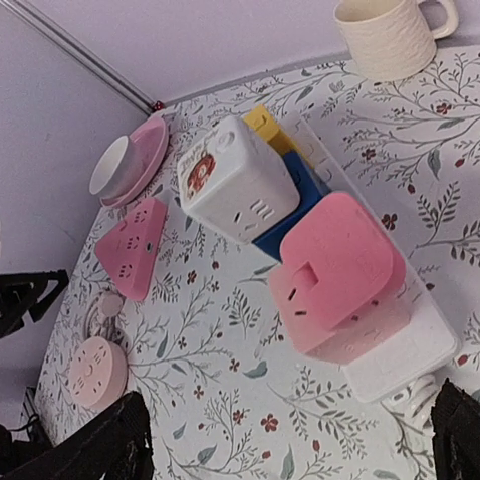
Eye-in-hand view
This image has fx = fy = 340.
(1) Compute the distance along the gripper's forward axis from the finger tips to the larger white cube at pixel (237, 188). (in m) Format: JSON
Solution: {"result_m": 0.122}
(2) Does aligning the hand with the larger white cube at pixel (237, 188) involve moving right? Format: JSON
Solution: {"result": false}
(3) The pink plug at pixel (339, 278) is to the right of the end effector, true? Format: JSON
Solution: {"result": true}
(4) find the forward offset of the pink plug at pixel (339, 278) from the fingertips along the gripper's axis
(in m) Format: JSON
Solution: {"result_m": 0.078}
